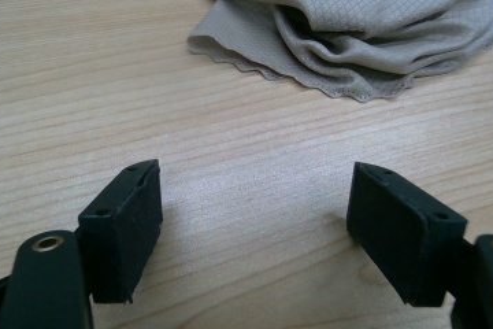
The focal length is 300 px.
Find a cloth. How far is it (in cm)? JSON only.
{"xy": [362, 41], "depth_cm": 13.0}
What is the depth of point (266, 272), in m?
0.10
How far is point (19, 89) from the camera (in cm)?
13.6
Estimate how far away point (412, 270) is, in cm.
6.5
